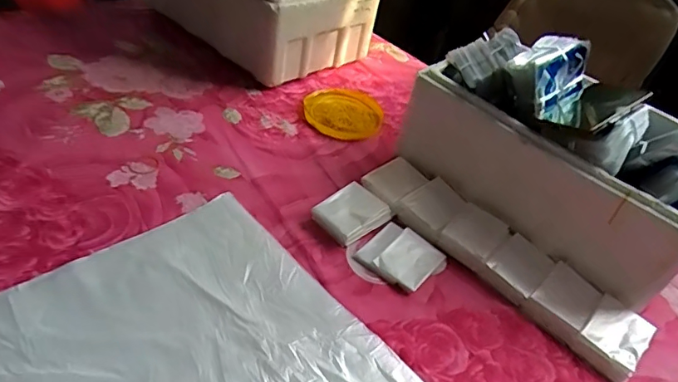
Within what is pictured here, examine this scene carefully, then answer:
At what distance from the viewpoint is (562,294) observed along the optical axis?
60.1 cm

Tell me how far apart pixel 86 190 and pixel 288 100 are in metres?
0.36

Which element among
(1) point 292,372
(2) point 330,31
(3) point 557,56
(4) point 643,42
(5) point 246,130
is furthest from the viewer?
(4) point 643,42

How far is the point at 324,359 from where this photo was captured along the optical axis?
510 millimetres

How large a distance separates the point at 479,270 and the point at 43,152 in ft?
1.94

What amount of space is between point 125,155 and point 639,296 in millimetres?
684

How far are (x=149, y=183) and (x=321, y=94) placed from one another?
0.34 meters

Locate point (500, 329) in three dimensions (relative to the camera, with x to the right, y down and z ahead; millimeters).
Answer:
(185, 159, 575)

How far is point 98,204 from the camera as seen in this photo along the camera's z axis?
62.9cm

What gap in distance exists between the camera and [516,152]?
646 millimetres

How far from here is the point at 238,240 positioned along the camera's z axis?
1.979ft

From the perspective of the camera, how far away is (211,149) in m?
0.76

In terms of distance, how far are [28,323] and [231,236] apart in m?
0.22

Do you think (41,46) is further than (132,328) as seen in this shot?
Yes

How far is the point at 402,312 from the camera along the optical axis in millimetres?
570

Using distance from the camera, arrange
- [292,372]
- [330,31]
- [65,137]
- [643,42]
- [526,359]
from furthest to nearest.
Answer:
[643,42] → [330,31] → [65,137] → [526,359] → [292,372]

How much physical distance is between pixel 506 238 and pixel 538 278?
0.07 m

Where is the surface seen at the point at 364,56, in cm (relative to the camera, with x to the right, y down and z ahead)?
(5.1, -27.1, 101.3)

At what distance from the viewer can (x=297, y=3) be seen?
0.80 meters

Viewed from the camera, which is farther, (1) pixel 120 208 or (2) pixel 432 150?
(2) pixel 432 150

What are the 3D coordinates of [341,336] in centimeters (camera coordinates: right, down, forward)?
(0.3, 15.4, 52.8)

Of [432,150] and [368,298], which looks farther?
[432,150]

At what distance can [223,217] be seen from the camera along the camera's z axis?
0.63m
